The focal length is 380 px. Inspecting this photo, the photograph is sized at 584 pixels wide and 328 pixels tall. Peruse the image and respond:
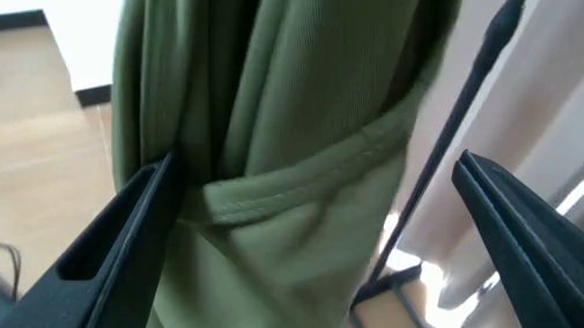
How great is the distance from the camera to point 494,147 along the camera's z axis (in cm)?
71.4

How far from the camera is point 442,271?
1.015 m

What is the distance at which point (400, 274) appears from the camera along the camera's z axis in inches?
40.85

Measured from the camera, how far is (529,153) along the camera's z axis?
2.132ft

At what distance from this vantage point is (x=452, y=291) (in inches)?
38.81

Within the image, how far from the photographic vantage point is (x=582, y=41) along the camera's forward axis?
51.9cm

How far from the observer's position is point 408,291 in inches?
39.82

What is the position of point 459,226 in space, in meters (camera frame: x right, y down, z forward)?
(0.396, 0.150, 0.882)

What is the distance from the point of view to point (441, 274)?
102.3 centimetres

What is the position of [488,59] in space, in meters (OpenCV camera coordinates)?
(0.260, -0.138, 0.502)

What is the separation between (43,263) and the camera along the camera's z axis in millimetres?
1154
